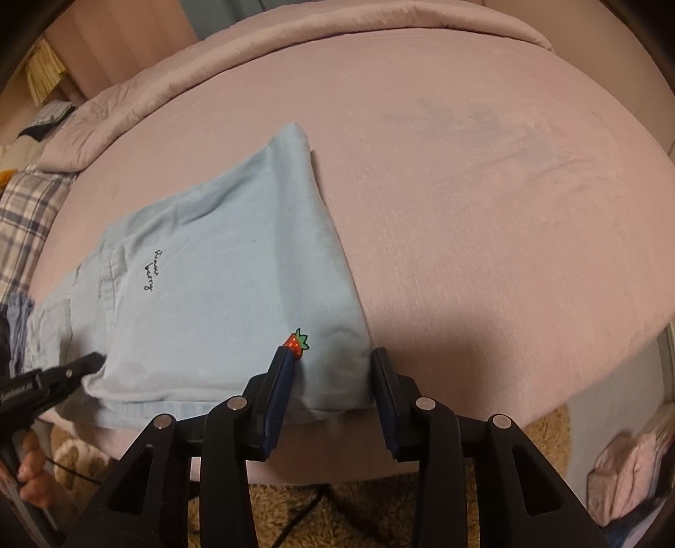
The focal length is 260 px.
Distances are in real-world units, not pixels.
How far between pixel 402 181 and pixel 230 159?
0.17 metres

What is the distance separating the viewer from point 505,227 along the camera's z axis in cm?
12.6

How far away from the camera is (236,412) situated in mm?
71

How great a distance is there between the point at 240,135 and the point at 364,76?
172mm

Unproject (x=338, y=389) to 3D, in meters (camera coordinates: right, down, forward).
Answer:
(0.001, 0.043, 0.106)

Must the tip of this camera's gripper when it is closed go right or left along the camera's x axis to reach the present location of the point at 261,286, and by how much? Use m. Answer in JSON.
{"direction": "left", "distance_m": 0.042}

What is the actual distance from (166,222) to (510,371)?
247 mm

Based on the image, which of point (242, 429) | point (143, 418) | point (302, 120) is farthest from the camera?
point (302, 120)

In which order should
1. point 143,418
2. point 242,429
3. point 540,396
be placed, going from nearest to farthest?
point 242,429 < point 540,396 < point 143,418

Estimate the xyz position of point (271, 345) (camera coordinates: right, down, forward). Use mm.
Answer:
(-32, 28, 124)

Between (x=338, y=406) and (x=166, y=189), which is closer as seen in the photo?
(x=338, y=406)

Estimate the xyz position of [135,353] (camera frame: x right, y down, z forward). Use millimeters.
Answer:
(-142, 46, 139)

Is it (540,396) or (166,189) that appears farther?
(166,189)

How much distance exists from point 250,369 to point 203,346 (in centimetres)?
3.5

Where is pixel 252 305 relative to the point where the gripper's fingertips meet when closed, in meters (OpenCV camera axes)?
(-0.047, -0.027, 0.006)

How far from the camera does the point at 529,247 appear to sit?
4.64 inches

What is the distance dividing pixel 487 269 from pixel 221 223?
0.17 metres

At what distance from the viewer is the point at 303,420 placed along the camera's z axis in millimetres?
107

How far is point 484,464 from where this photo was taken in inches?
2.16

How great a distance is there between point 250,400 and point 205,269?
0.10 metres

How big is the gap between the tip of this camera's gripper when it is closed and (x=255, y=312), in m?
0.05

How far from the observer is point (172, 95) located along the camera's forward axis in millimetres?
447

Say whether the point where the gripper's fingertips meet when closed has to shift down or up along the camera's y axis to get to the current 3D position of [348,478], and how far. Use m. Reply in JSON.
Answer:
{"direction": "down", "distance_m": 0.053}

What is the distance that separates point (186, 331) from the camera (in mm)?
138

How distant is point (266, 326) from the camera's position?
0.13 meters

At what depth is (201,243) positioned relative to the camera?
161 mm

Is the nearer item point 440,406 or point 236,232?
point 440,406
